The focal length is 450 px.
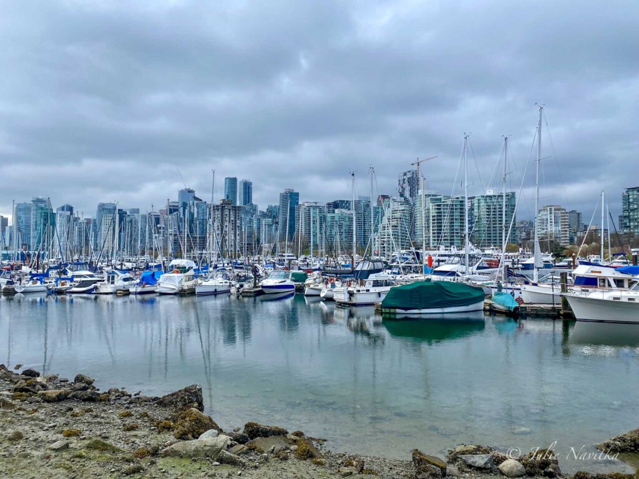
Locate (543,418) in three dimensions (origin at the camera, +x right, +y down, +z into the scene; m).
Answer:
(8.61, 6.90, 17.25)

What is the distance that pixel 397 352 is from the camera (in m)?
29.5

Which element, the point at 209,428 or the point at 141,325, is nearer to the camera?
the point at 209,428

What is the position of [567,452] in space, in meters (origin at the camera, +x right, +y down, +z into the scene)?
(7.95, 6.83, 14.37)

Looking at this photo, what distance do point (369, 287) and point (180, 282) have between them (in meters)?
31.9

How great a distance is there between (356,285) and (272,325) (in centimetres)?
1477

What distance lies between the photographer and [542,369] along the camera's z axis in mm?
24578

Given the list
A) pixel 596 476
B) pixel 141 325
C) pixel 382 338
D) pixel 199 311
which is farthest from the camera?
pixel 199 311

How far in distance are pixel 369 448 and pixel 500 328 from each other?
26.4m

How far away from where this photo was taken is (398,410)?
18.4m

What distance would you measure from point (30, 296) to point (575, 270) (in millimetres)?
71437

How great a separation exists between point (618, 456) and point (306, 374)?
47.3 feet

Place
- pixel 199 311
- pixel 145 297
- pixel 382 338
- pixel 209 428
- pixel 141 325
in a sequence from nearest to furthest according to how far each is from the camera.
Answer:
pixel 209 428
pixel 382 338
pixel 141 325
pixel 199 311
pixel 145 297

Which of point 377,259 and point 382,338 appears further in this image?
point 377,259

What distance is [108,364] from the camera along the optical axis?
26844 mm

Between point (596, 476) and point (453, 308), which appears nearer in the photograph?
point (596, 476)

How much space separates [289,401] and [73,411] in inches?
332

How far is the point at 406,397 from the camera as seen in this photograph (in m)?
20.1

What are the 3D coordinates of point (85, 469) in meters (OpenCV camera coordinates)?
(-5.79, 5.70, 11.11)

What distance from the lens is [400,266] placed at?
73.2m

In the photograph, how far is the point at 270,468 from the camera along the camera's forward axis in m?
12.1

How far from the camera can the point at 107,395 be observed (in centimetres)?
1964

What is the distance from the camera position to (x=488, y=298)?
4766 cm
